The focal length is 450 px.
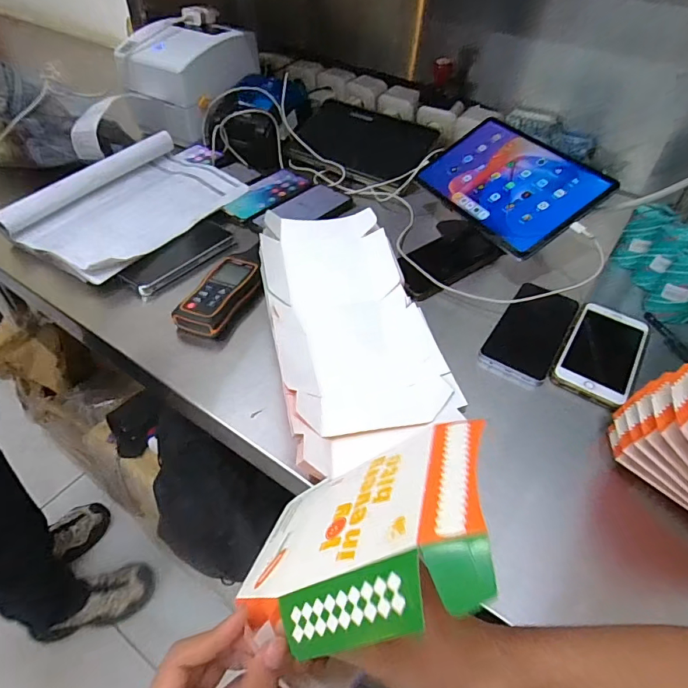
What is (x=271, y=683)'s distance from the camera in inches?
10.33

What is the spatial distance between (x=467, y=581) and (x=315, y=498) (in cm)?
17.1

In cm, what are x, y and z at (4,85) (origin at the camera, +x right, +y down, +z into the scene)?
(-51.9, -39.5, 68.0)

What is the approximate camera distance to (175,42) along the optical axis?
791mm

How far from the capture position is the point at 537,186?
0.619 meters

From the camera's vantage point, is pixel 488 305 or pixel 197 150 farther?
pixel 197 150

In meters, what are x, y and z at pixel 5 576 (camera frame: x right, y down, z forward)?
(-0.653, 0.448, 0.859)

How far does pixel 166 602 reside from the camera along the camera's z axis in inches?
40.89

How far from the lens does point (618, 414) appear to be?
432 millimetres

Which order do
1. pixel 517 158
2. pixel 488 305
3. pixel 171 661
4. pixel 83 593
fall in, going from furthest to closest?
pixel 83 593
pixel 517 158
pixel 488 305
pixel 171 661

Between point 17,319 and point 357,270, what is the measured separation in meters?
0.750

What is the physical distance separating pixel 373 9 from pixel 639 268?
2.854ft

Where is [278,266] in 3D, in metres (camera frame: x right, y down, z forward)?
(-0.080, -0.094, 0.540)

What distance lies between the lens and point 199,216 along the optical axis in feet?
2.140

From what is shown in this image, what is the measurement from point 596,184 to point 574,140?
300 mm

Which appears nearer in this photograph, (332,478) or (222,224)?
(332,478)

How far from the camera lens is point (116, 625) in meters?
0.996

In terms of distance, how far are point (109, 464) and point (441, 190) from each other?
26.38 inches

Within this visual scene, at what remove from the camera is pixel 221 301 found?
0.530m

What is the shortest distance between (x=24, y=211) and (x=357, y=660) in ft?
2.181

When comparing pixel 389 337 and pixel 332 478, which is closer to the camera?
pixel 332 478

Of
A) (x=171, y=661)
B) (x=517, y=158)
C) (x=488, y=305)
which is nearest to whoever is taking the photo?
(x=171, y=661)

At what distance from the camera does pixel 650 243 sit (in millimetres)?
604
